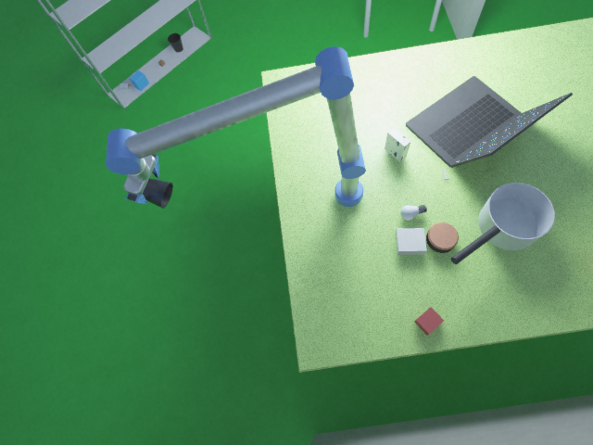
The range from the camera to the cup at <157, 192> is 1.10 meters.
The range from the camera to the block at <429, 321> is 1.10 meters.
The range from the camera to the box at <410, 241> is 1.19 meters.
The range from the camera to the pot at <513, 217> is 1.22 meters.
